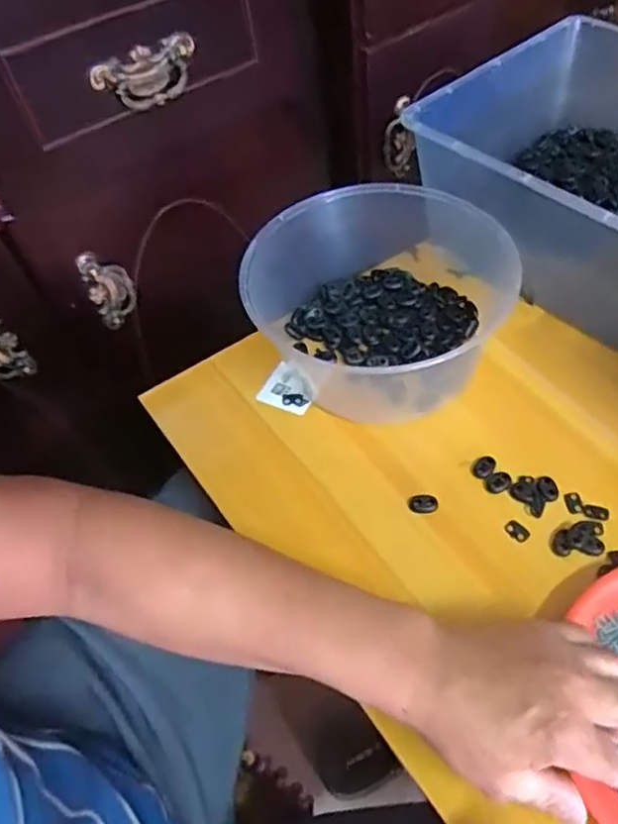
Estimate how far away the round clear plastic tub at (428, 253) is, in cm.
58.4
